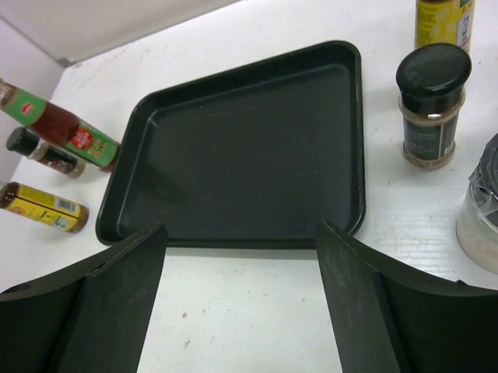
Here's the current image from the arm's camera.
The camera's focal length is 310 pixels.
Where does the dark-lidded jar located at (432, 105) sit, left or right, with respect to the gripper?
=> Right
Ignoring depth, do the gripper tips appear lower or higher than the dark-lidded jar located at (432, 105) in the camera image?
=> Lower
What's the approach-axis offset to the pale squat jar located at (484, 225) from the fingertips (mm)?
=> 10 mm
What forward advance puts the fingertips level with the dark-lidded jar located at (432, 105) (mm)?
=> 86 mm
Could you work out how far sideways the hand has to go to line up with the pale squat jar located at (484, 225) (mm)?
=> Right: 135 mm
